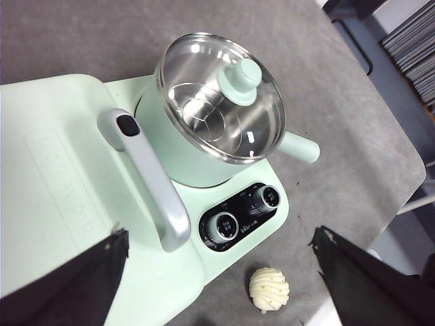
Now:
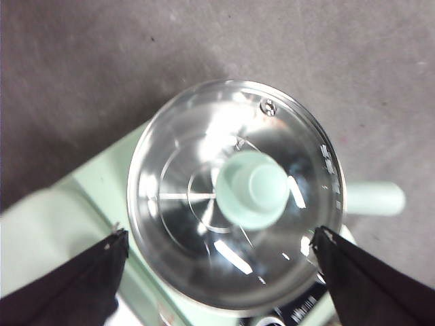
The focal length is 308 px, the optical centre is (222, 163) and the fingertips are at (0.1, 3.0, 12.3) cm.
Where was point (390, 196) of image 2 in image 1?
[311, 146]
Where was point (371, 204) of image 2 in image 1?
[299, 147]
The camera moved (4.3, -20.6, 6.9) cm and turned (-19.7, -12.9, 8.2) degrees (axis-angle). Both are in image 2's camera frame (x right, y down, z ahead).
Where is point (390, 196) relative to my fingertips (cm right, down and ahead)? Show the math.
Match in image 1: (311, 146)
Lens distortion: small
Without the rotation = (311, 146) rotated by (19.7, 12.9, -8.2) degrees = (394, 4)
Shift in y = 4 − 196 = -192 px
Pixels from centre = 4 − 163 = -159 px
Depth = (focal length × move down − pixels from centre × move ahead) ÷ shift = (308 × (-20.6) − (-159) × 6.9) ÷ (-192) = (-6344.8 − (-1097.1)) ÷ (-192) = -5247.7 ÷ (-192) = 27.3 cm
Right of the camera = (x − centre x) × depth ÷ focal length = (390 − 222) × 27.3 ÷ 308 = 14.9 cm
Down from the camera = (y − centre y) × depth ÷ focal length = (196 − 163) × 27.3 ÷ 308 = 2.9 cm
From the fingertips = (right, down, depth) − fingertips = (14.9, 2.9, 27.3) − (0.1, 3.0, 12.3) = (14.8, -0.1, 15.0) cm
Would closing now pinch that exact spot? no
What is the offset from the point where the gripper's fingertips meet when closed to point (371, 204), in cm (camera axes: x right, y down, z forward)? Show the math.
Match in image 1: (299, 147)
Lens distortion: small
Without the rotation = (299, 147) rotated by (19.7, 12.9, -8.2) degrees = (378, 8)
Shift in y = 8 − 204 = -196 px
Pixels from centre = 8 − 163 = -155 px
Depth = (focal length × move down − pixels from centre × move ahead) ÷ shift = (308 × (-20.6) − (-155) × 6.9) ÷ (-196) = (-6344.8 − (-1069.5)) ÷ (-196) = -5275.3 ÷ (-196) = 26.9 cm
Right of the camera = (x − centre x) × depth ÷ focal length = (371 − 222) × 26.9 ÷ 308 = 13.0 cm
Down from the camera = (y − centre y) × depth ÷ focal length = (204 − 163) × 26.9 ÷ 308 = 3.6 cm
From the fingertips = (right, down, depth) − fingertips = (13.0, 3.6, 26.9) − (0.1, 3.0, 12.3) = (12.9, 0.6, 14.6) cm
Would closing now pinch that exact spot? no
